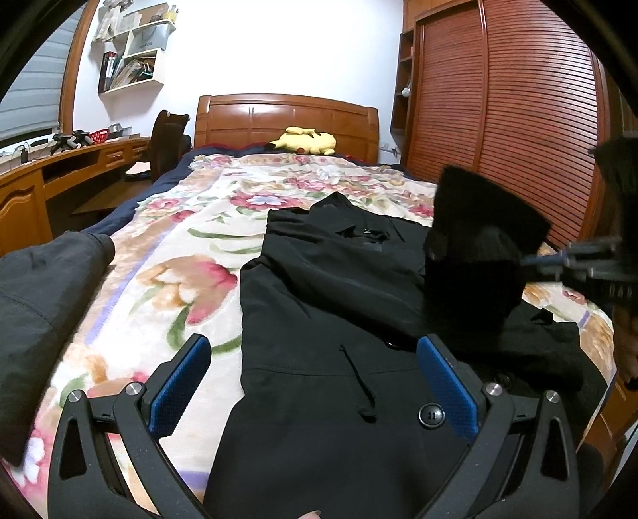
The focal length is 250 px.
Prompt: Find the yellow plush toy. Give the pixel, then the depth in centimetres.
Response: <305, 140>, 150.7 centimeters

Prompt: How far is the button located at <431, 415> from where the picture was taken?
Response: From the lens, the button located at <431, 415> is about 15.8 centimeters away.

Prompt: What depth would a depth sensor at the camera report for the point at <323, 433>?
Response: The z-distance from the camera to the point at <323, 433> is 15.0 centimeters.

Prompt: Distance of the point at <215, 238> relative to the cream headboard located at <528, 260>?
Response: I don't see any cream headboard in this image.

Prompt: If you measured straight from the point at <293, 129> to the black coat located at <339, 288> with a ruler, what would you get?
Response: The distance separating the point at <293, 129> and the black coat located at <339, 288> is roughly 157.2 centimeters.

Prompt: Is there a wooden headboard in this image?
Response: Yes.

